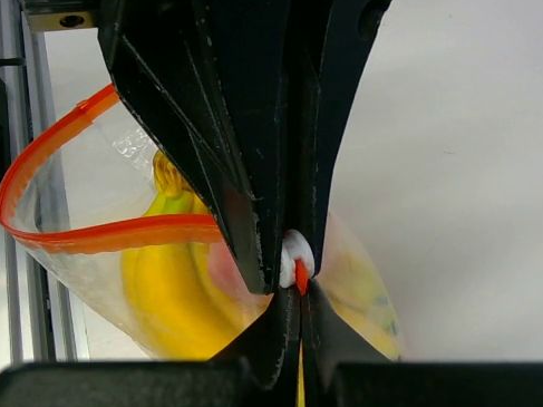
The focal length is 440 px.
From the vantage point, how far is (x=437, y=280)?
1.249 ft

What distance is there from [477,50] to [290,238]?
523 millimetres

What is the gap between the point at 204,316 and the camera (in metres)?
0.237

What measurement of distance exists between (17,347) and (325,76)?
397 millimetres

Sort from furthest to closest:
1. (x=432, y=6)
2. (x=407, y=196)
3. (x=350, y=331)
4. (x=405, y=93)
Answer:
(x=432, y=6) → (x=405, y=93) → (x=407, y=196) → (x=350, y=331)

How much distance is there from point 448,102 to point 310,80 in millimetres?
447

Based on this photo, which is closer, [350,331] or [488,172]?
[350,331]

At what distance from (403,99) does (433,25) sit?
0.479ft

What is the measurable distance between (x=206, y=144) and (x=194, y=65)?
1.8cm

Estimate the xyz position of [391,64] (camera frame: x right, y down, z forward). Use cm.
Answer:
(14.9, -17.1, 53.7)

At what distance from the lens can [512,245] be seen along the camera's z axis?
39.2 centimetres

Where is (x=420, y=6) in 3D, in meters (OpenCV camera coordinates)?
(0.205, -0.269, 0.595)

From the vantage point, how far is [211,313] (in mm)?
237

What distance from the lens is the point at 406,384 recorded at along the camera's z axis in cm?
3.2

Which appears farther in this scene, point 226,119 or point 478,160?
point 478,160

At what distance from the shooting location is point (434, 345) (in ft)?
1.147

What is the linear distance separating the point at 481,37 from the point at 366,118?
21.0cm

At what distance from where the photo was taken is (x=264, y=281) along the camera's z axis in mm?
126

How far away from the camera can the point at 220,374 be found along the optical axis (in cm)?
3.4

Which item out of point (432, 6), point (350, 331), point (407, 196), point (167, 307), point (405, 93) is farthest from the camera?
point (432, 6)

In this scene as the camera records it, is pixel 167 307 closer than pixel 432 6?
Yes

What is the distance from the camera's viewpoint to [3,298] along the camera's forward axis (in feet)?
1.351

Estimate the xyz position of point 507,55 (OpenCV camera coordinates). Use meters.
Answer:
(0.295, -0.185, 0.530)
